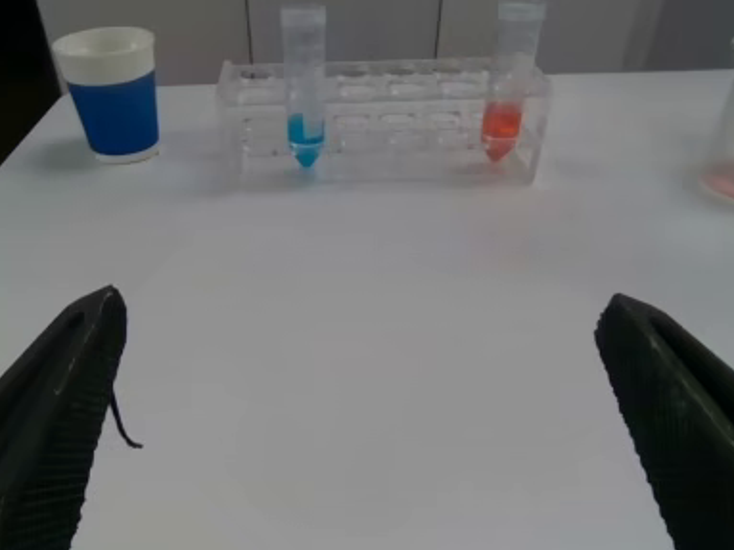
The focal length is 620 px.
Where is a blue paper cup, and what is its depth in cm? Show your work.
Location: (104, 56)
Opposite edges: (102, 27), (108, 161)
Size in the image = √((108 − 102)² + (161 − 27)²) = 134 px
Actual size ≈ 10.8 cm
Distance = focal length × actual size / size in the image = 620 × 10.8 / 134 = 50.0 cm
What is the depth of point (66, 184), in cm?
49.7
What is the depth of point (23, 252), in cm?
42.3
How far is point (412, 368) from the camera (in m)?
0.324
